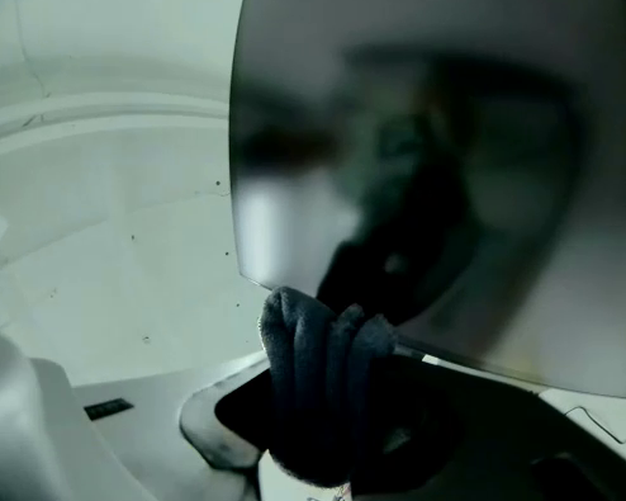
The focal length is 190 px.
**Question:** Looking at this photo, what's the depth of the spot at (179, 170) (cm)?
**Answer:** 191.2 centimetres

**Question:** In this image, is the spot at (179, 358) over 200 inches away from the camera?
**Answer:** no

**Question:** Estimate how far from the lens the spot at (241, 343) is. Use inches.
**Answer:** 145.4 inches

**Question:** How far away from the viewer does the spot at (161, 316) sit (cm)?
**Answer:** 206.9 centimetres

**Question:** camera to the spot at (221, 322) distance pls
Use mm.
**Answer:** 3096 millimetres

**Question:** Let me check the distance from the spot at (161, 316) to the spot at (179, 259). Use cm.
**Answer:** 78.8 centimetres

